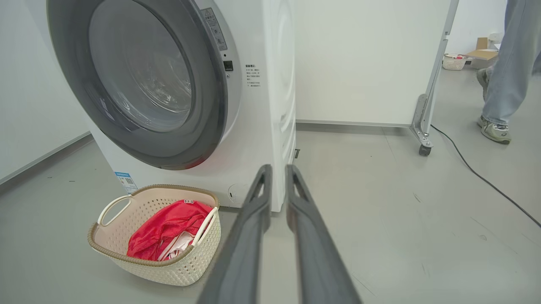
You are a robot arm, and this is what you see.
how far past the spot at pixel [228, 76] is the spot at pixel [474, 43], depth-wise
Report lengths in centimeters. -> 173.4 cm
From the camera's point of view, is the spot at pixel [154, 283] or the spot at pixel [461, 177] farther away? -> The spot at pixel [461, 177]
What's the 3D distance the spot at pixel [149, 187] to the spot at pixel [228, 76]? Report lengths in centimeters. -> 39.7 cm
